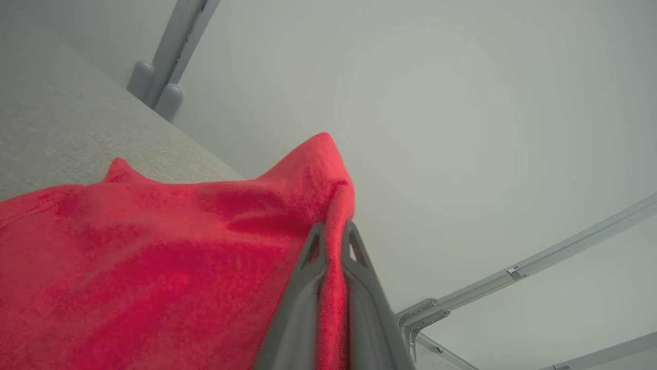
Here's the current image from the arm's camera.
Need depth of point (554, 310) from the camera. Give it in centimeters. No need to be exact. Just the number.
77
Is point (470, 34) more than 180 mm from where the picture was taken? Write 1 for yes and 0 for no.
1
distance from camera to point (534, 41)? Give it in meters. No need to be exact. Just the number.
0.43
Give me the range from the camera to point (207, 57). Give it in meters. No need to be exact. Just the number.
0.50
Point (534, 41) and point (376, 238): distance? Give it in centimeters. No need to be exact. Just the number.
53
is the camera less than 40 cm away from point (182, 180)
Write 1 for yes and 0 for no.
1
